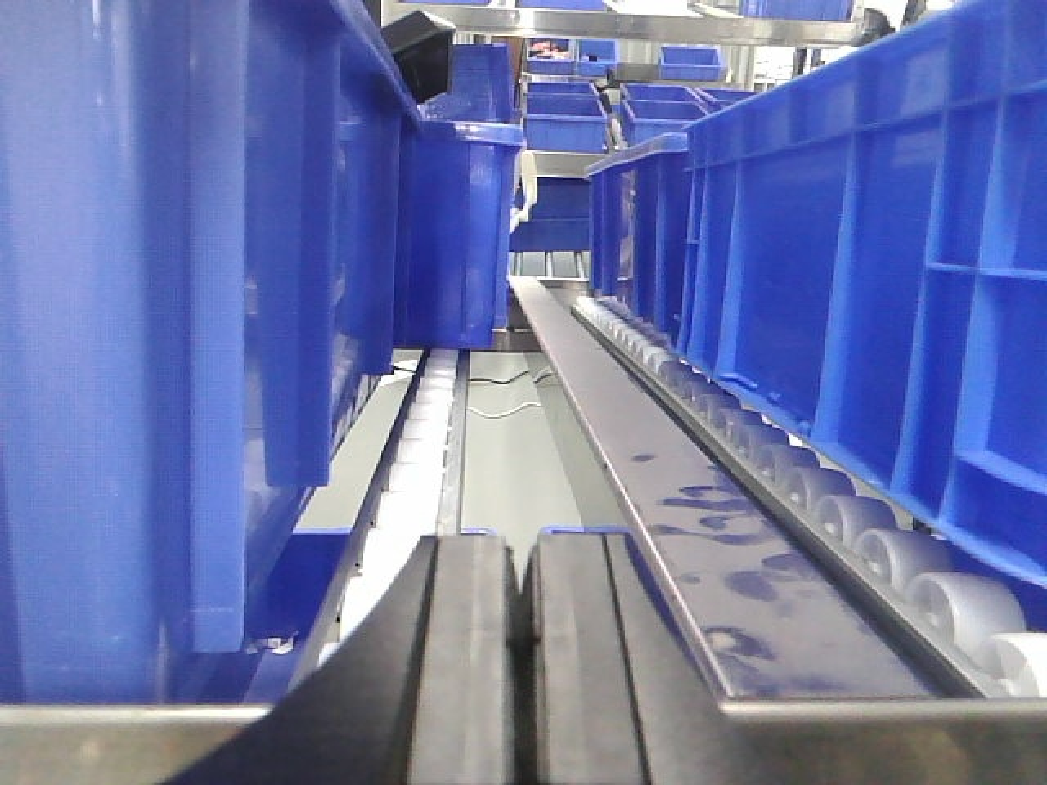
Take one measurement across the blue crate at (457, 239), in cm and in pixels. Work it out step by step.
Real size ≈ 17.8 cm
Endpoints: (453, 348), (463, 124)
Size in pixels = √((463 - 453)² + (348 - 124)²) = 224 px
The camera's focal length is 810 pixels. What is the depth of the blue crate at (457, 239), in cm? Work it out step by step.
Depth = focal length × real size / size in pixels = 810 × 17.8 / 224 = 64.4 cm
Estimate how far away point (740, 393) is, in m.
0.468
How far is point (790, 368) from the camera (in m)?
0.406
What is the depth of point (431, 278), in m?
0.663
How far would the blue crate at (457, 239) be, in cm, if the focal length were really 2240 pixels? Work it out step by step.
Depth = focal length × real size / size in pixels = 2240 × 17.8 / 224 = 178.0 cm
